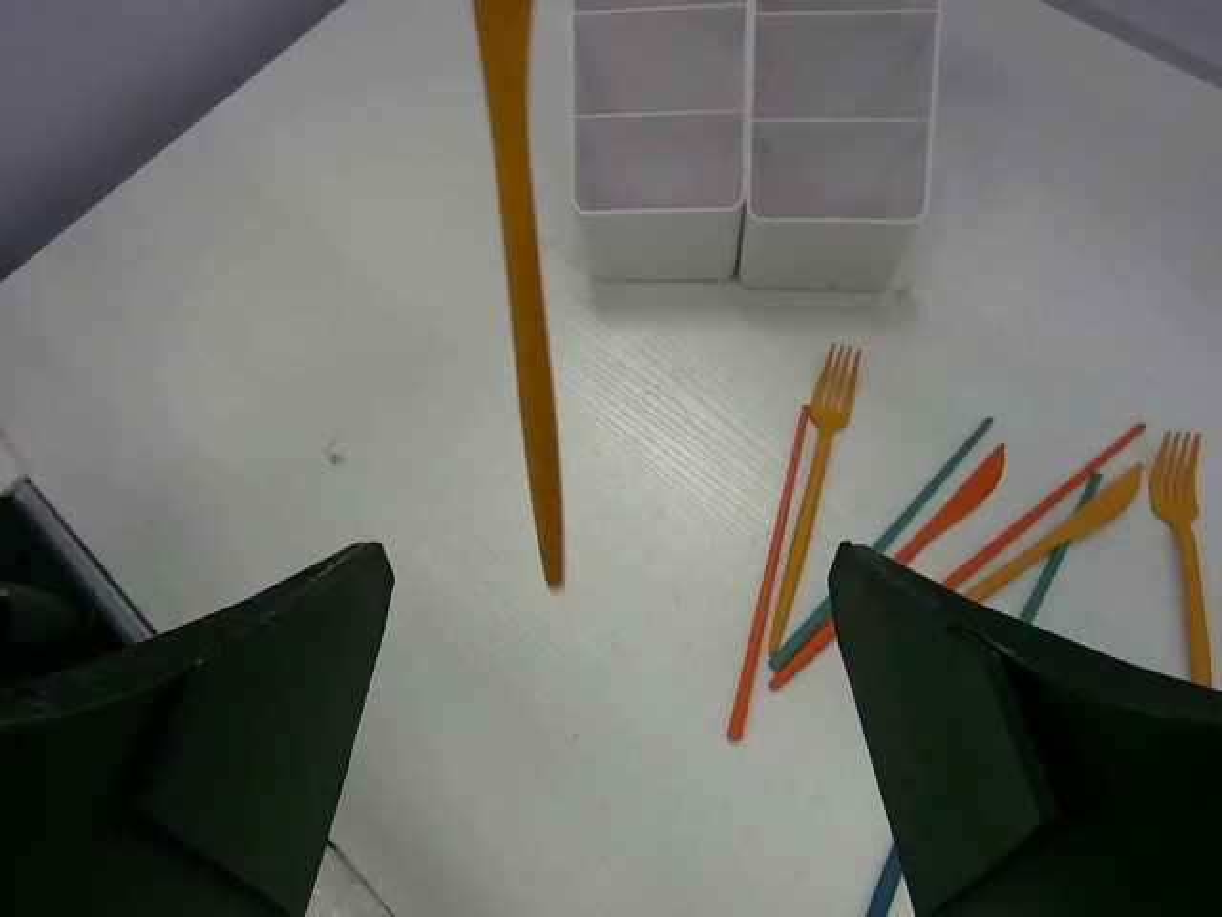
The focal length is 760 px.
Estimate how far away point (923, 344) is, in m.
0.44
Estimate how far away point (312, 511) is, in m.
0.44
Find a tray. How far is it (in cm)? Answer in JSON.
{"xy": [753, 243], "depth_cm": 41.7}
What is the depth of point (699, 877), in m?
0.36
